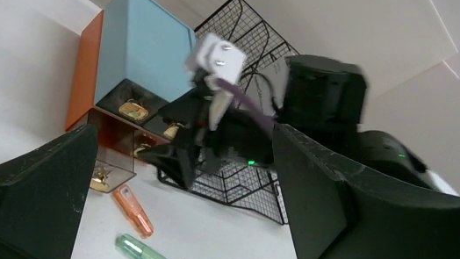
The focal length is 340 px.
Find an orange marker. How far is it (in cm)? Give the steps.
Position in the image: (124, 194)
Edges: (118, 188), (150, 234)
Size in the image = √((150 - 118)² + (234 - 188)²) = 56 px
Physical size ≈ 8.4 cm
Distance from the camera = focal length · physical size / size in the image = 340 · 8.4 / 56 = 51.0 cm
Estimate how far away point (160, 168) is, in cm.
40.7
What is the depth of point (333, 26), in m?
0.860
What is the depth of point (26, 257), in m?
0.089
